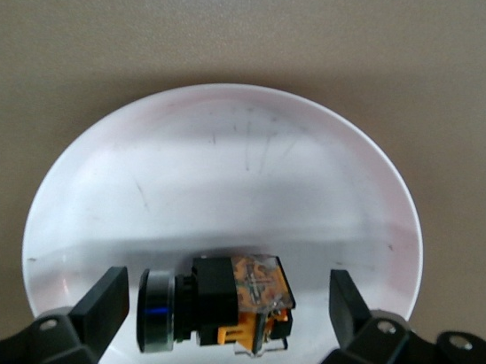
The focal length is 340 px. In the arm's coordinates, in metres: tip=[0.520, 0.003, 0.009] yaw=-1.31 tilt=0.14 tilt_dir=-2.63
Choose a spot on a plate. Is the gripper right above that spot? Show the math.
Plate: pixel (220, 169)
Where the gripper would land: (232, 277)
Offset right in the image ≈ -0.004 m
Offset up in the image ≈ 0.050 m
Image right, in the arm's axes = (cos(yaw), sin(yaw)) = (cos(-1.31), sin(-1.31)) = (0.258, -0.966)
Image up, in the arm's axes = (-sin(yaw), cos(yaw)) = (0.966, 0.258)
Move = offset right × image right + offset up × image up = -0.004 × (0.258, -0.966) + 0.050 × (0.966, 0.258) = (0.047, 0.017) m
New position = tip + move = (0.520, 0.003) + (0.047, 0.017) = (0.567, 0.020) m
Distance to move = √(0.047² + 0.017²) = 0.050 m
Lined up (within 0.02 m)? 0.050 ≥ 0.02, so no
